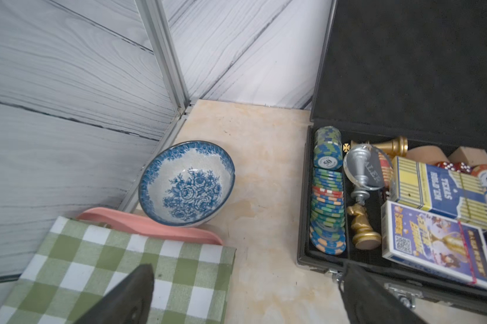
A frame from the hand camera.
- tool tip to the chip located at <328, 163> (mm): 224
- end effector advance needed to reach the yellow-and-blue card box located at <438, 189> (mm): 122
- the blue floral bowl located at <186, 185> distance along gripper axis (mm): 177
- lateral correction for the blue floral bowl located at <186, 185>: left
